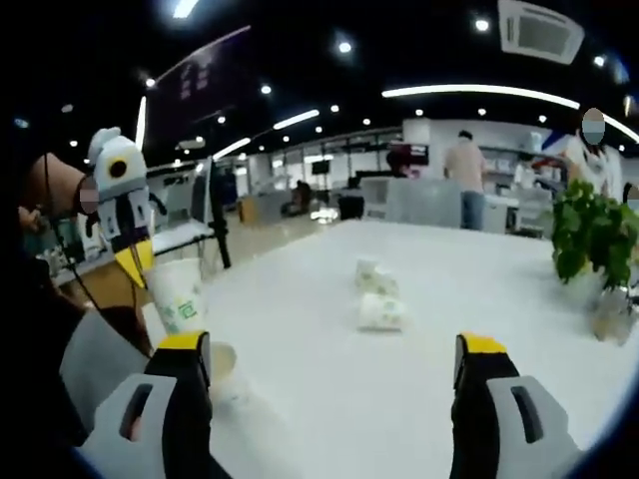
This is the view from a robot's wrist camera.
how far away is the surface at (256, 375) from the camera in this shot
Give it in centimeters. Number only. 26.8
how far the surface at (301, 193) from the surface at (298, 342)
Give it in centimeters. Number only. 559.3
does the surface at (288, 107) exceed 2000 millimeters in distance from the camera Yes
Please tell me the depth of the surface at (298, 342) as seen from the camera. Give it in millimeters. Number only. 346
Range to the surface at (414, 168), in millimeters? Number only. 2791
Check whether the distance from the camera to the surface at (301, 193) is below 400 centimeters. No
